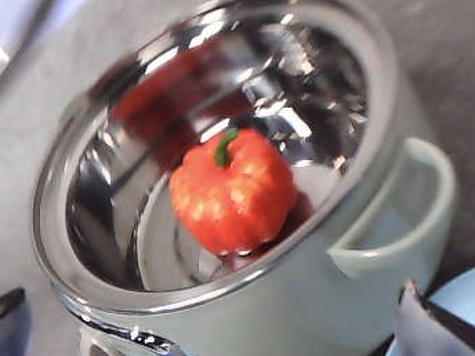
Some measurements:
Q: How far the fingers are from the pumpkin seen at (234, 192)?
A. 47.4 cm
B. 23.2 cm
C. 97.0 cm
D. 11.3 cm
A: B.
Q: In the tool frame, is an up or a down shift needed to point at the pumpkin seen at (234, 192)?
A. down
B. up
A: A.
